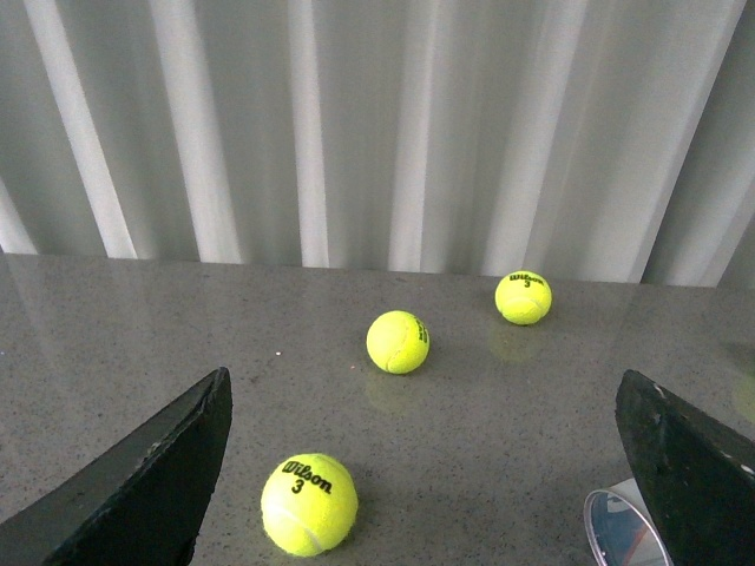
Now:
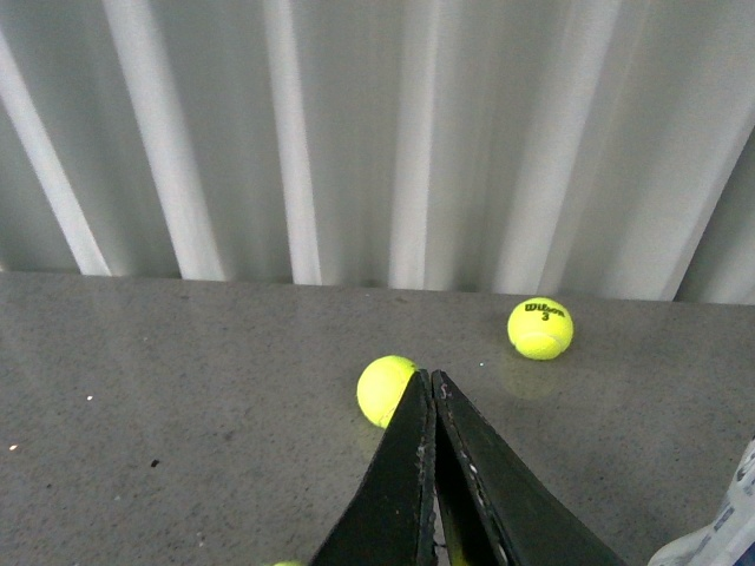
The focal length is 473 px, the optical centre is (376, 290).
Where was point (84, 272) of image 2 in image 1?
[112, 256]
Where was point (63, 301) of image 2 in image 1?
[95, 278]
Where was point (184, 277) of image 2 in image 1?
[204, 261]
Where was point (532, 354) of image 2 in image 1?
[516, 318]
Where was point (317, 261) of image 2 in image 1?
[326, 245]
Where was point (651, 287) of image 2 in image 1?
[620, 272]
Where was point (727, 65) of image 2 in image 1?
[670, 75]
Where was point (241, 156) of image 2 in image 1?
[260, 150]
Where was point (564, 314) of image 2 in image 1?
[543, 282]
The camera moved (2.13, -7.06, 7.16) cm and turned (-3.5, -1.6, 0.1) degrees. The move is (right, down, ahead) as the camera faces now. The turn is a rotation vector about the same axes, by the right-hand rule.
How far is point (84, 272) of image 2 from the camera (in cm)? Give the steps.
Same point in image 1: (112, 256)
Lens distortion: small
Without the rotation = (112, 256) rotated by (3.5, 1.6, -0.1) degrees = (127, 228)
Shift in y = 228 - 272 = -44 px
Pixels from centre = 228 - 290 = -62 px
Depth = (focal length × move down - pixels from centre × move ahead) / shift = (473 × (-7.06) - (-62) × 7.16) / (-44) = (-3339.38 - (-443.92)) / (-44) = -2895.46 / (-44) = 65.8 cm
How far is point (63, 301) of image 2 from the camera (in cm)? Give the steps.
Same point in image 1: (95, 278)
Lens distortion: small
Without the rotation = (95, 278) rotated by (3.5, 1.6, -0.1) degrees = (112, 250)
Shift in y = 250 - 301 = -51 px
Pixels from centre = 250 - 290 = -40 px
Depth = (focal length × move down - pixels from centre × move ahead) / shift = (473 × (-7.06) - (-40) × 7.16) / (-51) = (-3339.38 - (-286.4)) / (-51) = -3052.98 / (-51) = 59.9 cm
